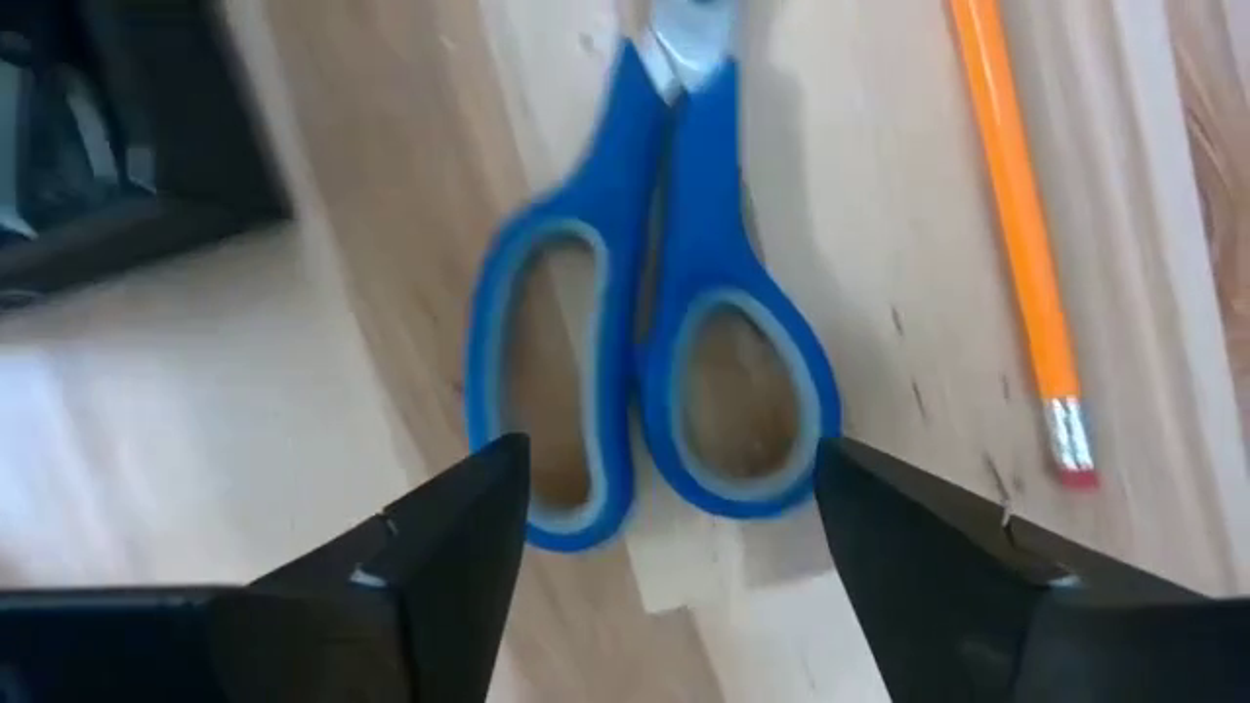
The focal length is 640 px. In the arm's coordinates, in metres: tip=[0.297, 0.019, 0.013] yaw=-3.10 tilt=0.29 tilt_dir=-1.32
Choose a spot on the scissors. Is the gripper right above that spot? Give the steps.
Scissors: pixel (645, 352)
Where the gripper would land: (685, 444)
Offset right in the picture ≈ -0.008 m
Offset up in the picture ≈ 0.018 m
Picture right, in the arm's axes = (cos(yaw), sin(yaw)) = (cos(-3.10), sin(-3.10)) = (-0.999, -0.042)
Picture up, in the arm's axes = (-sin(yaw), cos(yaw)) = (0.042, -0.999)
Move = offset right · picture right + offset up · picture up = -0.008 · (-0.999, -0.042) + 0.018 · (0.042, -0.999) = (0.009, -0.018) m
Target = tip + move = (0.297, 0.019) + (0.009, -0.018) = (0.306, 0.001) m
Length of the move = √(0.009² + (-0.018)²) = 0.02012 m
Lined up (within 0.02 m)? 0.02012 ≥ 0.02, so no
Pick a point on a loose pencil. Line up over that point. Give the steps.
Loose pencil: pixel (1016, 223)
Where the gripper would land: (685, 444)
Offset right in the picture ≈ 0.066 m
Offset up in the picture ≈ 0.044 m
Picture right, in the arm's axes = (cos(yaw), sin(yaw)) = (cos(-3.10), sin(-3.10)) = (-0.999, -0.042)
Picture up, in the arm's axes = (-sin(yaw), cos(yaw)) = (0.042, -0.999)
Move = offset right · picture right + offset up · picture up = 0.066 · (-0.999, -0.042) + 0.044 · (0.042, -0.999) = (-0.064, -0.047) m
Target = tip + move = (0.297, 0.019) + (-0.064, -0.047) = (0.233, -0.028) m
Length of the move = √((-0.064)² + (-0.047)²) = 0.079 m
Already lined up (within 0.02 m)? 0.079 ≥ 0.02, so no
